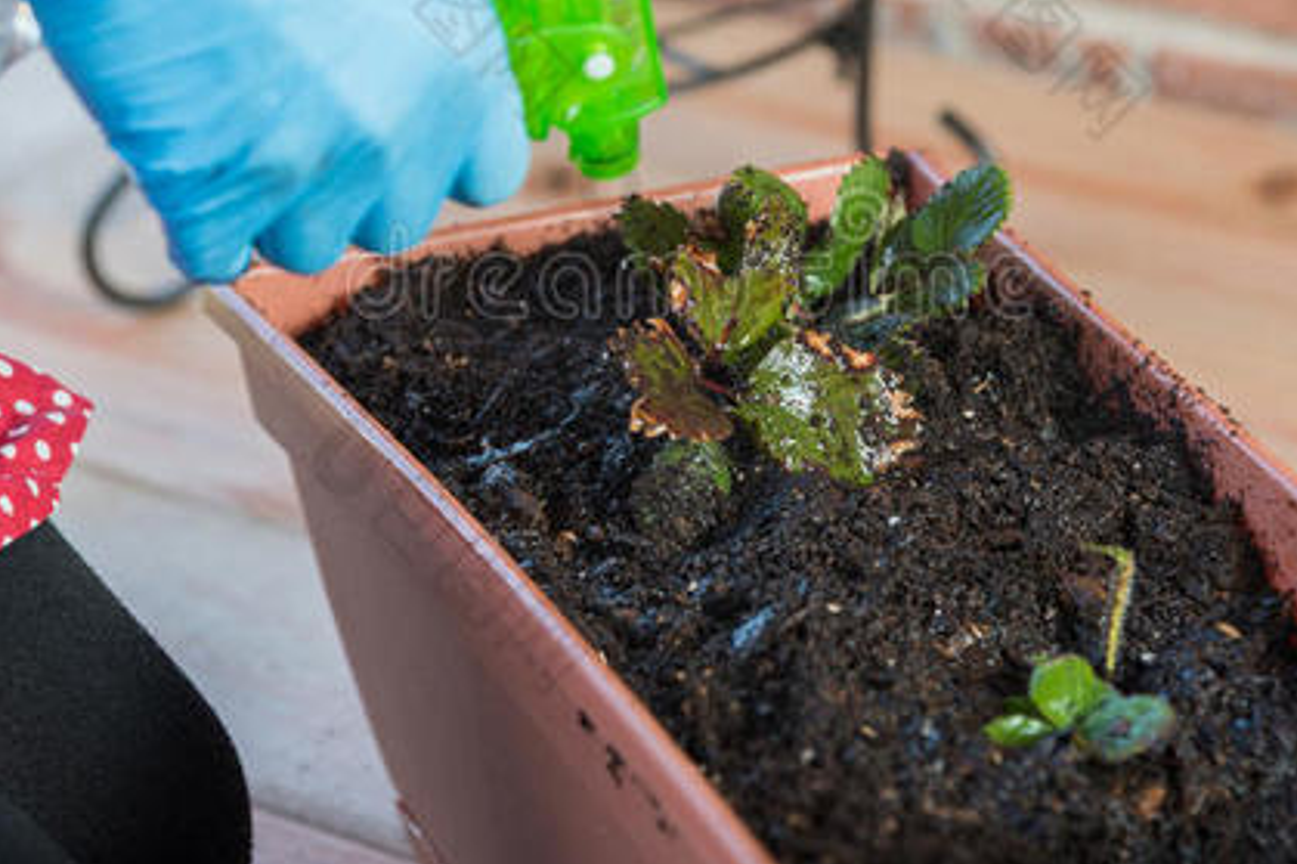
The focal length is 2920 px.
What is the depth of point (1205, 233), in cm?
90.3
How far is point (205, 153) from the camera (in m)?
0.607
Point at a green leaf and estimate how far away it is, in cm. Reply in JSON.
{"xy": [828, 410], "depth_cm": 58.6}
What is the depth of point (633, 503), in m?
0.587
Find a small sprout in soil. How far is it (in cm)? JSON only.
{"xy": [800, 314], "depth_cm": 61.7}
